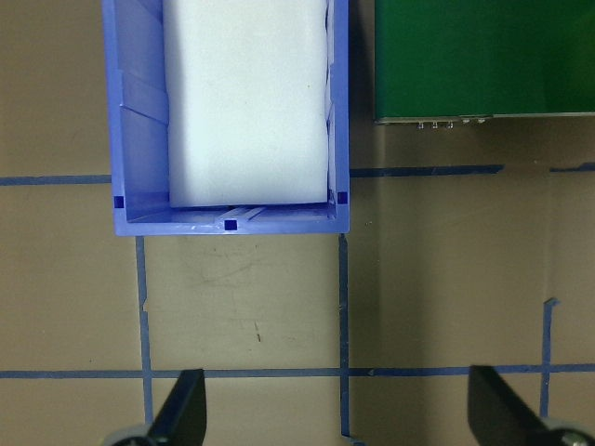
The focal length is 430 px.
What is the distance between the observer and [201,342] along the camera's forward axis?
1.705ft

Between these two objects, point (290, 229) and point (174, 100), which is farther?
point (174, 100)

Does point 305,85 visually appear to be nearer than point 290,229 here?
No

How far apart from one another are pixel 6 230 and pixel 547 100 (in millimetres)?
607

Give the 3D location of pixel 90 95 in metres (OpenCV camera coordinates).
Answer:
(-0.241, -0.147, 0.491)

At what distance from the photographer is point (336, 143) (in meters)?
0.359

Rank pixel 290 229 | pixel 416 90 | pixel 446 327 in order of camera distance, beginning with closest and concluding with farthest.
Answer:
pixel 290 229
pixel 416 90
pixel 446 327

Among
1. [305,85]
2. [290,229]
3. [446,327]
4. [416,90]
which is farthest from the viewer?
[446,327]

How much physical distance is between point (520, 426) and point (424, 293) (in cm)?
40.6

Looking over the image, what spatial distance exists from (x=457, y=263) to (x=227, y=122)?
0.995 ft

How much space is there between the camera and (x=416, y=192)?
489mm

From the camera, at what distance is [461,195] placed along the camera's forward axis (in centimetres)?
48.7

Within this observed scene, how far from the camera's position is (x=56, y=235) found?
0.512 meters

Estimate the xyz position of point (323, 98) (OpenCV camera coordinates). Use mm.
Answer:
(24, -130, 448)

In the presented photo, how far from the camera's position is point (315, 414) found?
0.524 meters

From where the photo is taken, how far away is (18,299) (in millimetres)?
523

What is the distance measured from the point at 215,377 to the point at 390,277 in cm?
24.5

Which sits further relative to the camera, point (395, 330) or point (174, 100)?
point (395, 330)

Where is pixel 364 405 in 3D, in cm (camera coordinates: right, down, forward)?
(7.7, 22.0, 52.0)

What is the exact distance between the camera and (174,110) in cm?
45.2

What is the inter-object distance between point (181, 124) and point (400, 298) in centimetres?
31.3

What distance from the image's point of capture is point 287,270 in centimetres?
50.5

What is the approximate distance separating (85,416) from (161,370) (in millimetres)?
117
